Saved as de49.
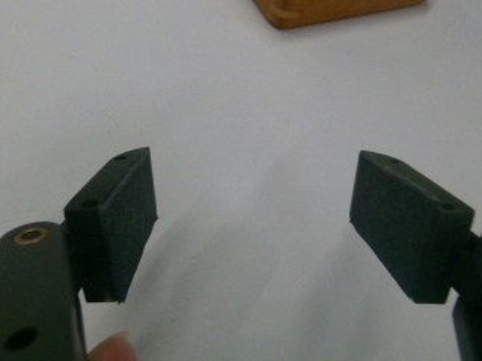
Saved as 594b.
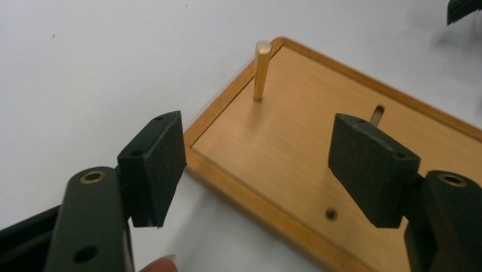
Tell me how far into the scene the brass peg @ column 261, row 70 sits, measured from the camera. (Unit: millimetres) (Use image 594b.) 136
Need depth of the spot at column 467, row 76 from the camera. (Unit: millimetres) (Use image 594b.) 205
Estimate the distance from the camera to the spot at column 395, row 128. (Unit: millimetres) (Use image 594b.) 146
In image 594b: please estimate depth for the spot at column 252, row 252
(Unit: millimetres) 129
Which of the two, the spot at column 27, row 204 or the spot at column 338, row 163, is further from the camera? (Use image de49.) spot at column 338, row 163
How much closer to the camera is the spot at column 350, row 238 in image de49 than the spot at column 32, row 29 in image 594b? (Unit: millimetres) 68
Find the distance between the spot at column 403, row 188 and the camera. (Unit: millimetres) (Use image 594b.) 72
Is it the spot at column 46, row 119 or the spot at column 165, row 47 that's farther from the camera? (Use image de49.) spot at column 165, row 47
